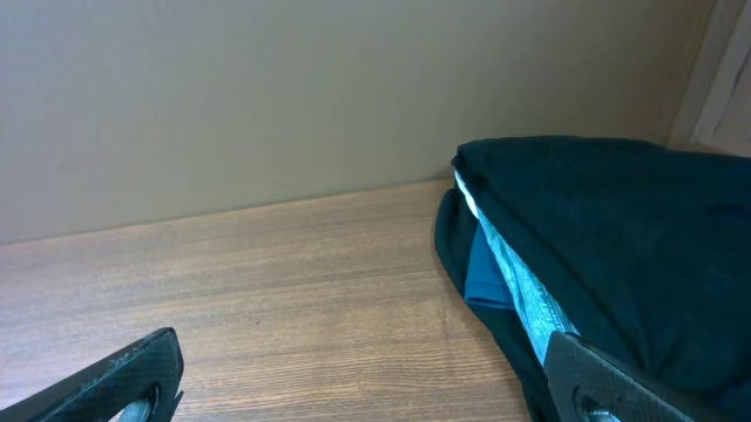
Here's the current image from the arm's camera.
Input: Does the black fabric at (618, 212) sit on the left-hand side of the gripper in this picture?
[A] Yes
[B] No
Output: B
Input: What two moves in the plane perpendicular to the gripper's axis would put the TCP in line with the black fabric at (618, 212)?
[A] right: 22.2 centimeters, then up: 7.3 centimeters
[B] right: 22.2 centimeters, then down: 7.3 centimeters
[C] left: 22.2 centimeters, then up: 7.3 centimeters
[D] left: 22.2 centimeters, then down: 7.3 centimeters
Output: B
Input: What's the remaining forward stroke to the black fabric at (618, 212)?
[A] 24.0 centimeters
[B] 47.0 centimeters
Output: A
